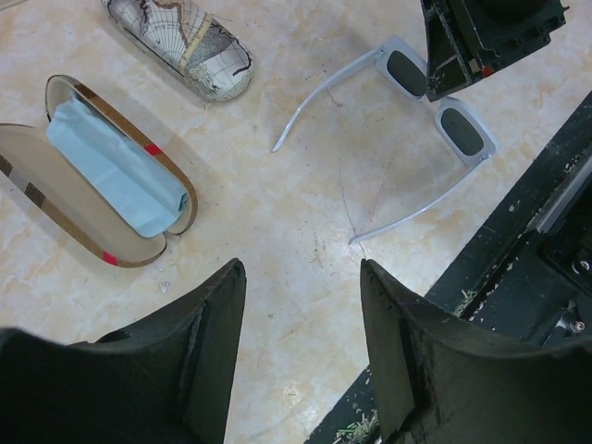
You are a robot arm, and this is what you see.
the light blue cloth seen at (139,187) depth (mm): 296
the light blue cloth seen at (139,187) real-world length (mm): 133
